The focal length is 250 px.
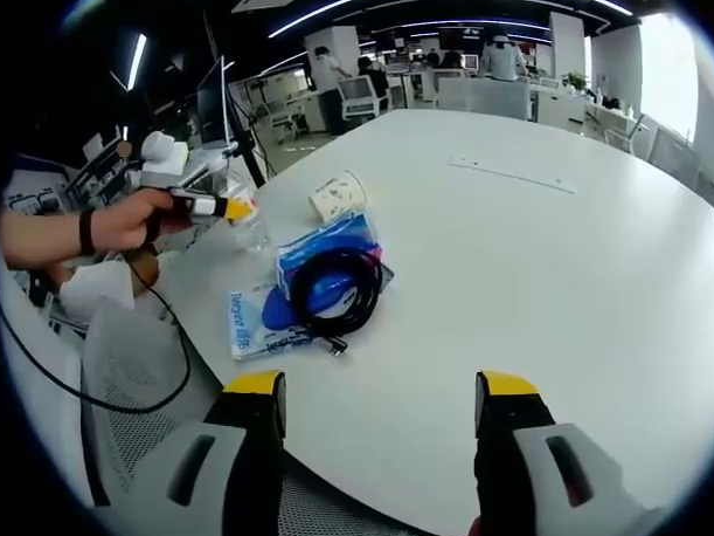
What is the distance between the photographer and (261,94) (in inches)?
152.76

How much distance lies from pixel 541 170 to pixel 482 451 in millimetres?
581

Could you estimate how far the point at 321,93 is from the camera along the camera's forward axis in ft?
9.92

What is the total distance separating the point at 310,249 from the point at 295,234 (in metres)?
0.12

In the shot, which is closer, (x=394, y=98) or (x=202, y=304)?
(x=202, y=304)

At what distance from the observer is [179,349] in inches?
11.46

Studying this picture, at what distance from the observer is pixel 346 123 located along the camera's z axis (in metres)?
3.25

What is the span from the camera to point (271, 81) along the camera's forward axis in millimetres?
3766

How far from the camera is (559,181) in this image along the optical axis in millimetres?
369

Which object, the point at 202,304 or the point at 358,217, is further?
the point at 202,304

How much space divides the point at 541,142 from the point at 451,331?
2.341 feet

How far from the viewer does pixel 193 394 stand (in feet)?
0.78

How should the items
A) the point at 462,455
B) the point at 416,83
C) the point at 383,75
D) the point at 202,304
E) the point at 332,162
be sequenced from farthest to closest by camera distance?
1. the point at 416,83
2. the point at 383,75
3. the point at 332,162
4. the point at 202,304
5. the point at 462,455

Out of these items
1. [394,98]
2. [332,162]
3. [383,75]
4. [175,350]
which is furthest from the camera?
[394,98]

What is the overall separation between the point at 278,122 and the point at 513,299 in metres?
4.72

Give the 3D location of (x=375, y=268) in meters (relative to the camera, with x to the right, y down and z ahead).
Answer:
(0.021, 0.001, 0.282)

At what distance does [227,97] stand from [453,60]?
2825 mm

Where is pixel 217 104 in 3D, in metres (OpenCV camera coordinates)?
(-0.366, -0.412, 0.454)

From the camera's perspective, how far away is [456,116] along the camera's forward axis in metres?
0.80

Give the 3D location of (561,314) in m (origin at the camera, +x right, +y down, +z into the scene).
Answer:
(0.228, 0.054, 0.203)

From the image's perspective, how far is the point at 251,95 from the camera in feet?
12.63

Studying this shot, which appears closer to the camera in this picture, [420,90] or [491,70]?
[491,70]

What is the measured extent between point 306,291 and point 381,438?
179mm
